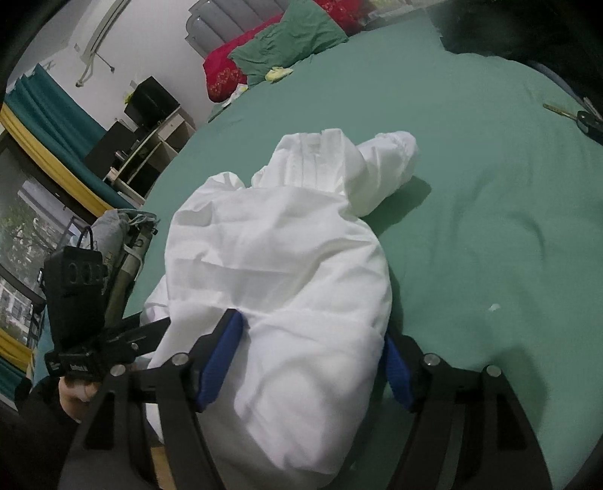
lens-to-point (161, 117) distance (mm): 1518
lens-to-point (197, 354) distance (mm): 76
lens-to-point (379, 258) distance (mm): 103
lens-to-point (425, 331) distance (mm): 100
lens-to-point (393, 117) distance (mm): 207
